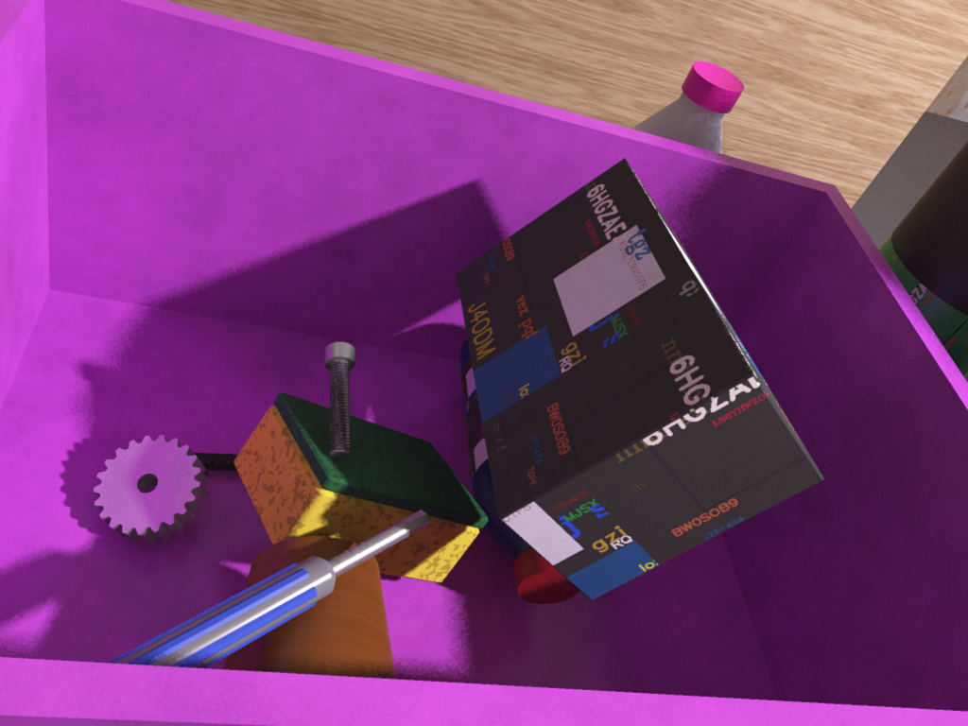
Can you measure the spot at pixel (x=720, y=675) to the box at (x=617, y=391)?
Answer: Roughly 20.5 centimetres
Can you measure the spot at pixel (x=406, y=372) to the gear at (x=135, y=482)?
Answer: Roughly 17.1 centimetres
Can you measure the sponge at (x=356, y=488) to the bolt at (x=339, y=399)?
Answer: Roughly 3.7 centimetres
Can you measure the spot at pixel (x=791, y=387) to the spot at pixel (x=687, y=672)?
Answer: Roughly 15.6 centimetres
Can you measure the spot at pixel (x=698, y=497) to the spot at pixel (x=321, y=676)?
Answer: Roughly 15.6 centimetres
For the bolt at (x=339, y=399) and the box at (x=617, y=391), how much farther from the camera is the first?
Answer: Roughly 4.6 centimetres
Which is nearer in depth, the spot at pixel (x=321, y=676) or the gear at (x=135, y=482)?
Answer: The spot at pixel (x=321, y=676)
